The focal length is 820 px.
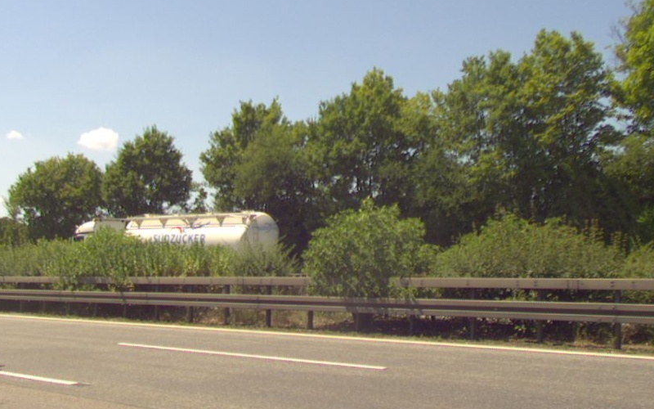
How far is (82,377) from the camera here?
10.8 meters

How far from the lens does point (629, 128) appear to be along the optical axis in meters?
40.2

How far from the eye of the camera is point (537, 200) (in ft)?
151

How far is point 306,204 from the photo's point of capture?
49.1 m

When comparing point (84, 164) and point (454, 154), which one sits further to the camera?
point (84, 164)

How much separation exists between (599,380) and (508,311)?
4.66 meters

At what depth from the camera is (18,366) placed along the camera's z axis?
11843mm

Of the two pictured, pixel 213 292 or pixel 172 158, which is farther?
pixel 172 158

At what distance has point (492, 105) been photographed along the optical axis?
137ft

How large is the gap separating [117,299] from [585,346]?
1235 centimetres

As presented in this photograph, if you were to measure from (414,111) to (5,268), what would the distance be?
27636 mm

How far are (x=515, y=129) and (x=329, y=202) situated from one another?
11.6 metres

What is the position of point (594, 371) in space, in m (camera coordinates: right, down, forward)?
(3.59, 2.20, 11.22)

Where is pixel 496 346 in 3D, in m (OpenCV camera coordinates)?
(3.00, 2.47, 14.71)

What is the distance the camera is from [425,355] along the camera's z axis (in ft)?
43.6

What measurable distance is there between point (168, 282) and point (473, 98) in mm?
26896

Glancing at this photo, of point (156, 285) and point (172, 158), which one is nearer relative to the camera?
point (156, 285)

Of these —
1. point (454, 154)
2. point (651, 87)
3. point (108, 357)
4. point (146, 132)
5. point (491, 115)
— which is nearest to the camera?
point (108, 357)

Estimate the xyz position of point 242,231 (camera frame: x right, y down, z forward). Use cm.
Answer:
(-370, 114, 3529)

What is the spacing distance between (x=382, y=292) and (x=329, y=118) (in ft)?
104

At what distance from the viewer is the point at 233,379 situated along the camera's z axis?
34.4ft

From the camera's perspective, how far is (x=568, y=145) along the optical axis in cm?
3988

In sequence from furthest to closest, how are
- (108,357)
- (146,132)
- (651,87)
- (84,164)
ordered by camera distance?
1. (84,164)
2. (146,132)
3. (651,87)
4. (108,357)
